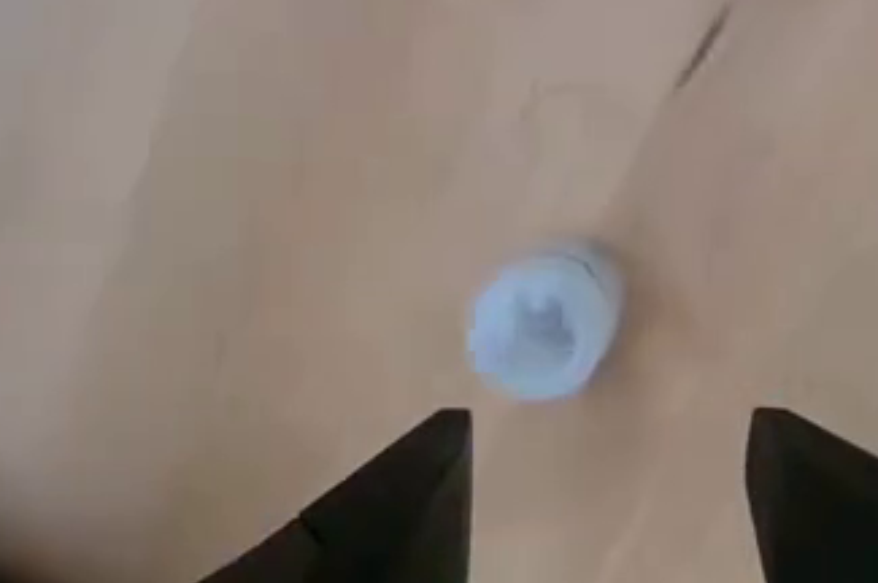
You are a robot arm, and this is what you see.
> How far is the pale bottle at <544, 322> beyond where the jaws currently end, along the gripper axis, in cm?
Looks like 9.3 centimeters.
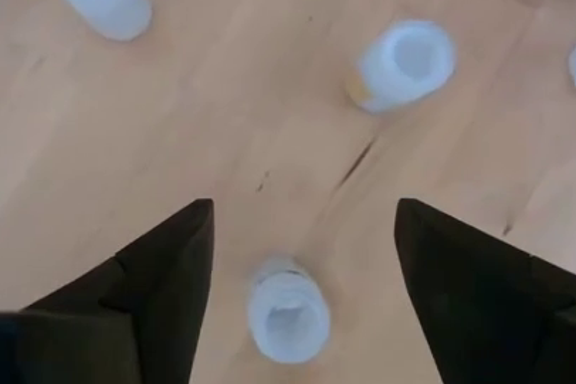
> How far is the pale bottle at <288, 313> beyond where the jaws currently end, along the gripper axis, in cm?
Looks like 5.3 centimeters.
